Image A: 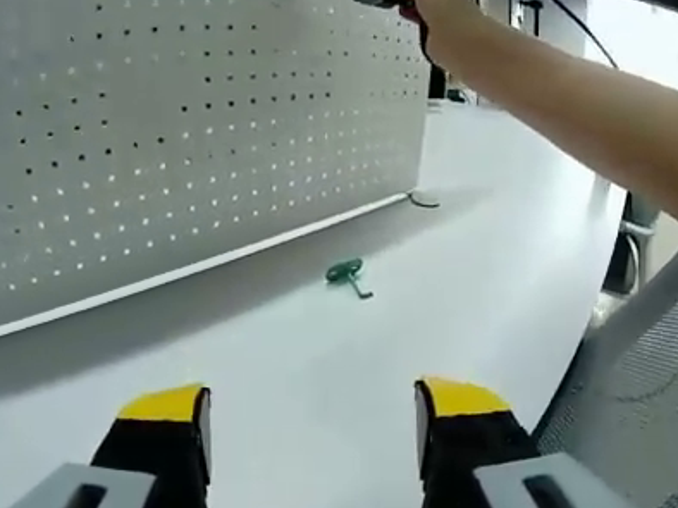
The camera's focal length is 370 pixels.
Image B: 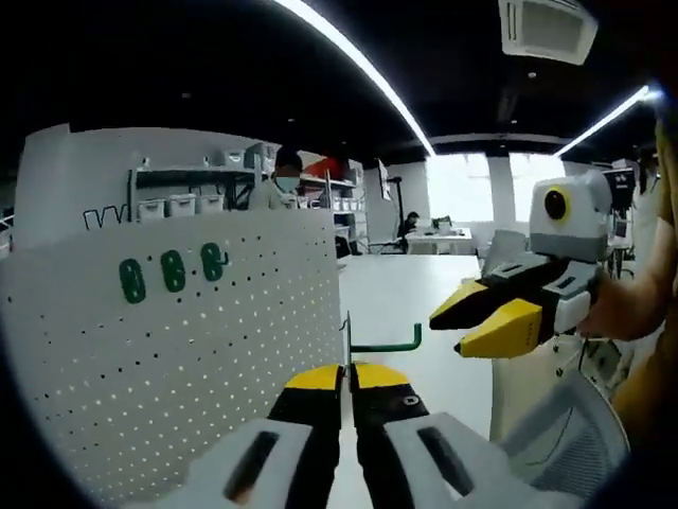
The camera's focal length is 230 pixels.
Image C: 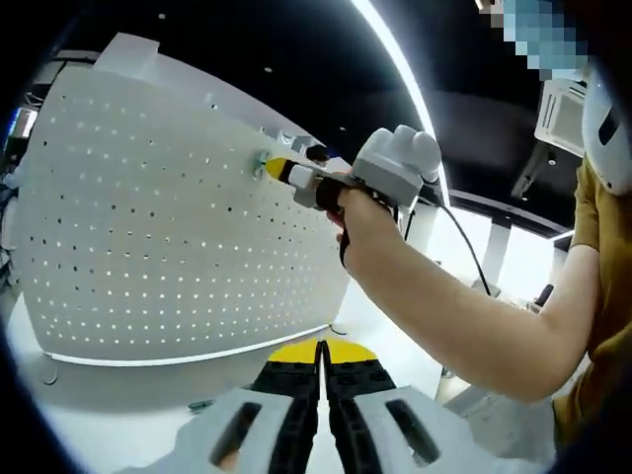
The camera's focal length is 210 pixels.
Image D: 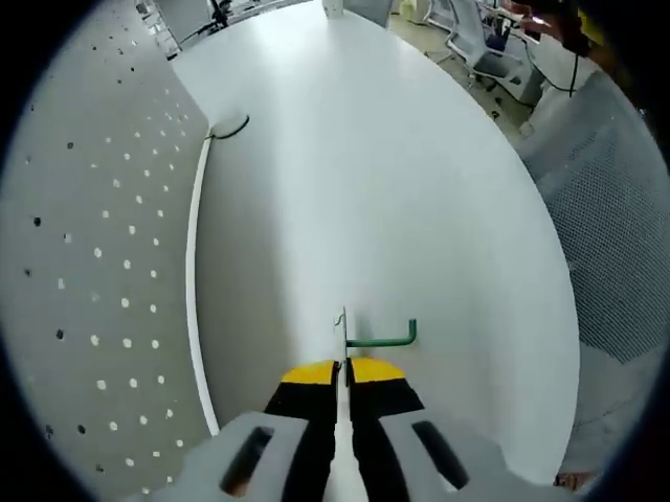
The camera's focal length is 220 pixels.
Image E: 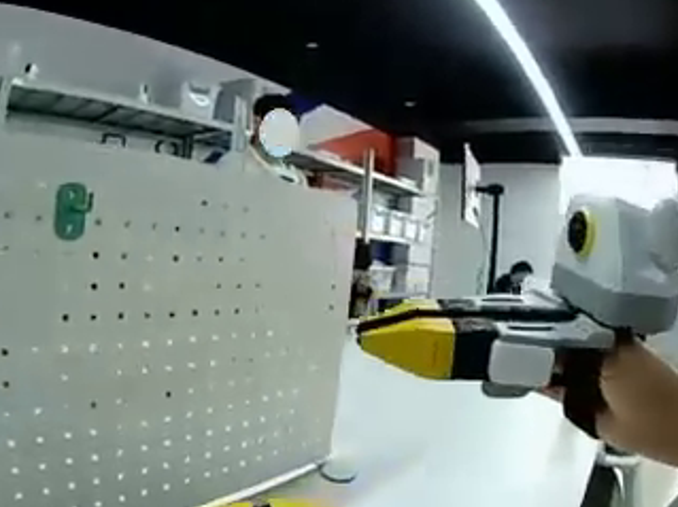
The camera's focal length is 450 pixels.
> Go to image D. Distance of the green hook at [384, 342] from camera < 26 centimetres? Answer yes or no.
Yes
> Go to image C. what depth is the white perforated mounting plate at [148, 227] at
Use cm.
Estimated at 18.0 centimetres.
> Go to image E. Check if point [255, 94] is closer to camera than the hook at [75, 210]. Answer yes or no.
No
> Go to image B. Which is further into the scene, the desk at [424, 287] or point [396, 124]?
Point [396, 124], I'd say.
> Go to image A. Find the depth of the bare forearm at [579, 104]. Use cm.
I'd estimate 19.3 centimetres.
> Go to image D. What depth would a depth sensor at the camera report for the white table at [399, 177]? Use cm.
I'd estimate 17.3 centimetres.
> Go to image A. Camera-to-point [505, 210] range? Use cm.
It's about 59.0 centimetres away.
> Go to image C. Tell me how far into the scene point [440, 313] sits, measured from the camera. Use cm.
Its depth is about 13.1 centimetres.
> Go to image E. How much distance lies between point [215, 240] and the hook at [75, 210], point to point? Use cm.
It's about 14.3 centimetres.
